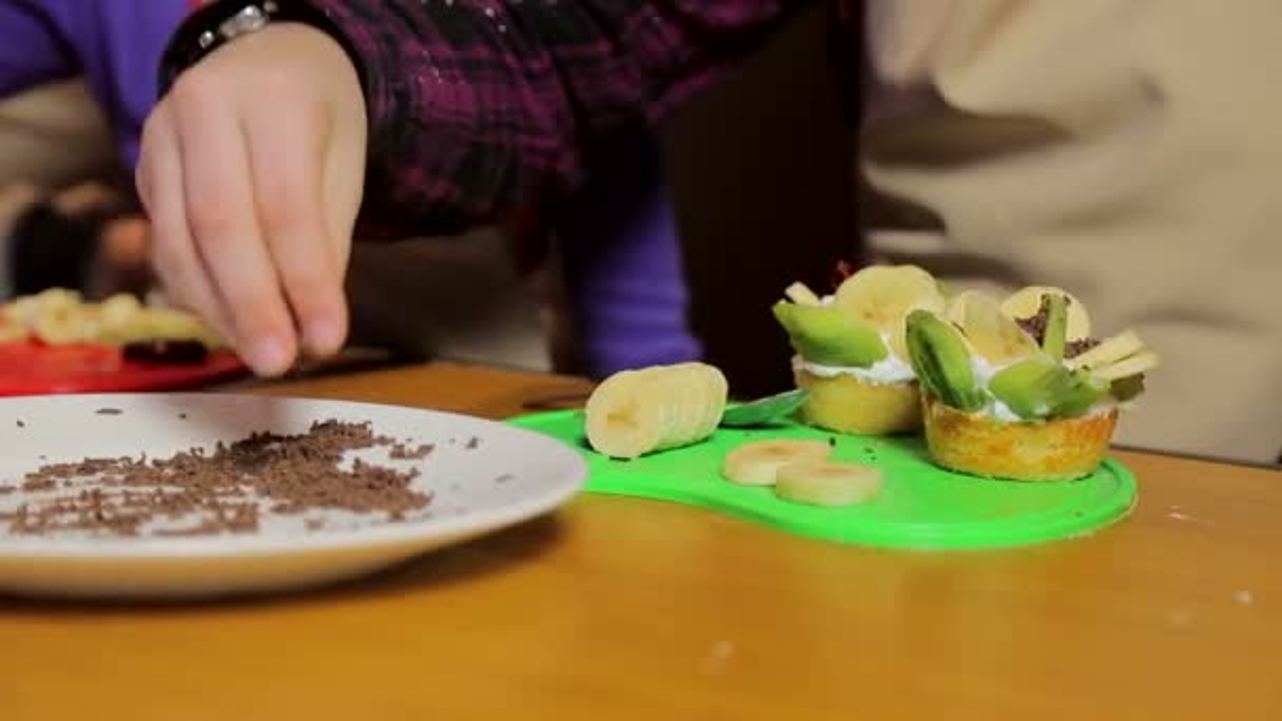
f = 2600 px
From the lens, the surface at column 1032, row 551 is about 0.83 m away.
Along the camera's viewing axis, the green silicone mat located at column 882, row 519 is 0.84 m out.
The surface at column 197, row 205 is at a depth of 0.90 m.
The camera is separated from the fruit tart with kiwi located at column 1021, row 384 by 0.87 m.
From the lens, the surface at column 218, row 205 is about 0.89 m away.
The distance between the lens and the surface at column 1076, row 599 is 0.78 m.
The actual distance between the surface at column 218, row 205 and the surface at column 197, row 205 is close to 0.01 m.
